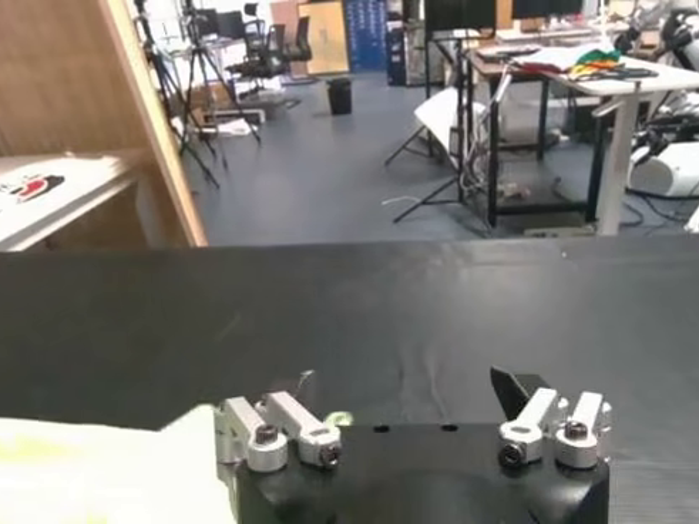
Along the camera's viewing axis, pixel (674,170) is 2.26 metres out.
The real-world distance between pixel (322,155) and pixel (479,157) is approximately 1.63 metres.
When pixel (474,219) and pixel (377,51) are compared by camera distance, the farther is pixel (377,51).
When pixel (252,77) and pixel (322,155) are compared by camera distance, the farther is pixel (252,77).
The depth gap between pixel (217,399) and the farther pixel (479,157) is 2.09 metres.
